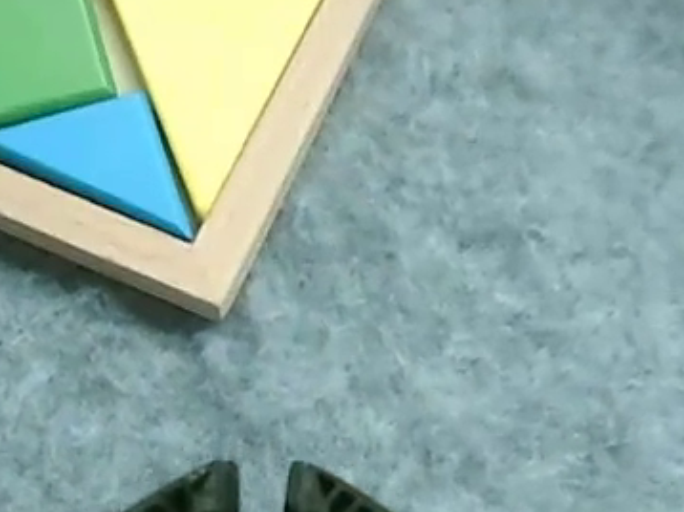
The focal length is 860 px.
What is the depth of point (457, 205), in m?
0.175
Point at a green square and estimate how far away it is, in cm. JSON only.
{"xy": [12, 44], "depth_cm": 17.1}
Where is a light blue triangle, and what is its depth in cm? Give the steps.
Pixel: (102, 151)
Endpoints: (81, 194), (122, 95)
Size in the image = √((122 - 81)² + (194 - 95)²) = 107 px
Physical size ≈ 2.2 cm
Depth = focal length × physical size / size in the image = 860 × 2.2 / 107 = 17.7 cm
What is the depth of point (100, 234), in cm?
16.0
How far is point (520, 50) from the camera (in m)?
0.189
